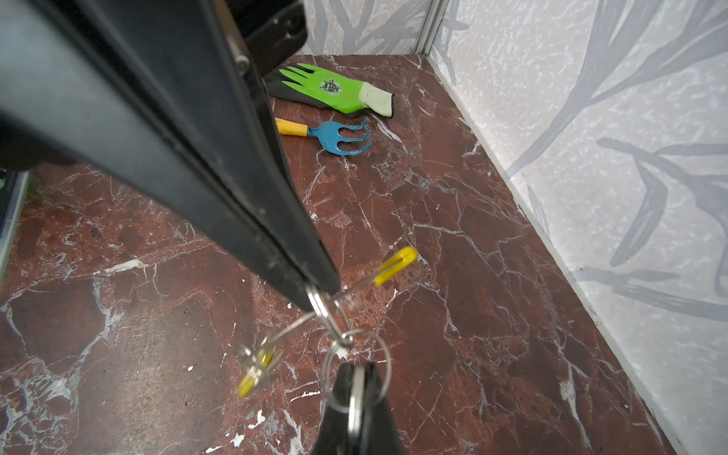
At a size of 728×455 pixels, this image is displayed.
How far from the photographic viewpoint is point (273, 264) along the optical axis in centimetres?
5.5

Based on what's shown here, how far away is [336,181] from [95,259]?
31.5cm

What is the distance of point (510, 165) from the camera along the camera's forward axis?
0.505 metres

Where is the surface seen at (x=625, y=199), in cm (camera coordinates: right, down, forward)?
(37.4, -3.9, 35.3)

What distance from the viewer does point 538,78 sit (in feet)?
1.414

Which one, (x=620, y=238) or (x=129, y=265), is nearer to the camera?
(x=129, y=265)

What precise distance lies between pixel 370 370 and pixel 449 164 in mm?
449

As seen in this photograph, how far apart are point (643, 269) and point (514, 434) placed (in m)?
0.274

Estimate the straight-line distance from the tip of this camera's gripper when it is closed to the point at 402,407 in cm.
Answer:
24.2

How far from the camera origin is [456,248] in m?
0.393

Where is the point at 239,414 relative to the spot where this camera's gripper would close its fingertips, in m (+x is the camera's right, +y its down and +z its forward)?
(-0.116, 0.126, 0.165)

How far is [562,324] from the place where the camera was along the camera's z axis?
1.199 feet

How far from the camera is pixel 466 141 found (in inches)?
20.06

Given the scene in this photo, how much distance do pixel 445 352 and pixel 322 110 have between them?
0.423 metres

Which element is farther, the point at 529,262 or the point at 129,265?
the point at 529,262

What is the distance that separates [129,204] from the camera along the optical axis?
338mm

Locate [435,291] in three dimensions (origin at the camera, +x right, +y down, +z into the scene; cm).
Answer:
(11.2, 8.1, 35.6)

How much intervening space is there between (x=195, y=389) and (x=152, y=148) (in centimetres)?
30.4

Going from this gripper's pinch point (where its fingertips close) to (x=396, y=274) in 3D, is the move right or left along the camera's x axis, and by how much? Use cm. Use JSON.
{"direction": "right", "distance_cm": 5.9}

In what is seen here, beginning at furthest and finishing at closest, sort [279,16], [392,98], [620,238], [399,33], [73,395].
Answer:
[399,33] → [392,98] → [620,238] → [73,395] → [279,16]

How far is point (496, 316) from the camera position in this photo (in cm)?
35.4

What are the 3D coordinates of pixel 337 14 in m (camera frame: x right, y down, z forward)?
(-0.038, -0.444, 0.565)

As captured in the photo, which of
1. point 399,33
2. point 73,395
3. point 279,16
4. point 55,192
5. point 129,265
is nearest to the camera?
point 279,16

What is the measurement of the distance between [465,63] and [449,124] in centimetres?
15.7

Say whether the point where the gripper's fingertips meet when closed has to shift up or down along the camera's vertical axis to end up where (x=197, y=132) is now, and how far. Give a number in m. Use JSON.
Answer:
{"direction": "up", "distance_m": 0.067}

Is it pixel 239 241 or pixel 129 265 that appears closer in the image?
pixel 239 241

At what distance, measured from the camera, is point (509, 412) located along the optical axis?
30.2cm
